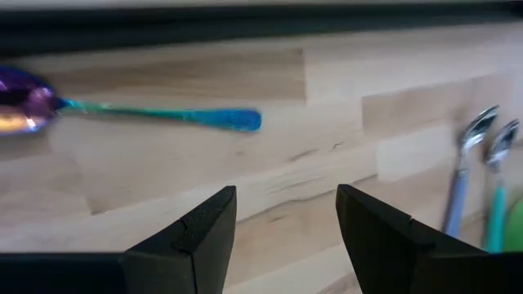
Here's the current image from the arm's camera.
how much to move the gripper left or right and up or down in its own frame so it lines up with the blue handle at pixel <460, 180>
right by 8 inches, down by 3 inches
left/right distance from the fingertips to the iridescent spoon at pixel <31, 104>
left by 5 inches
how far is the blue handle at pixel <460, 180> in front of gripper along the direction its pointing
about 7 inches
